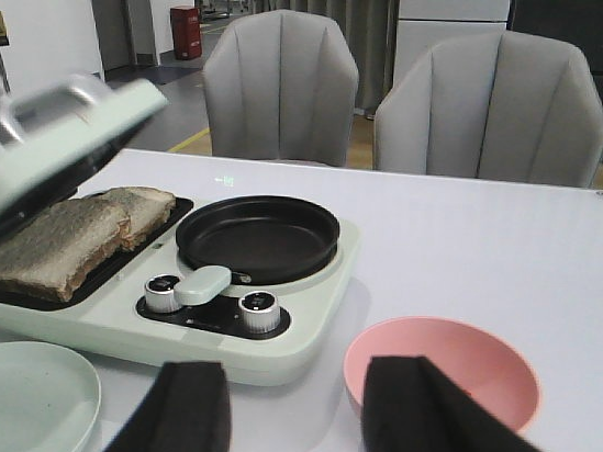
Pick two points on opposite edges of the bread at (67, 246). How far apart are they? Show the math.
True size ≈ 13.0 cm
Edges: (10, 290), (121, 206)
Size in the image = √((121 - 10)² + (290 - 206)²) = 139 px
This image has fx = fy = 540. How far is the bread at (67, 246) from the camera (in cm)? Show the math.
Depth = focal length · true size / size in the image = 540 · 13.0 / 139 = 50.5 cm
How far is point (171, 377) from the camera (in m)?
0.097
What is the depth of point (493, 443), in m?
0.073
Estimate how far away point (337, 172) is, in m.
0.898
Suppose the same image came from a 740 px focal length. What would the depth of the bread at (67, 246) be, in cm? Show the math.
Depth = focal length · true size / size in the image = 740 · 13.0 / 139 = 69.2 cm
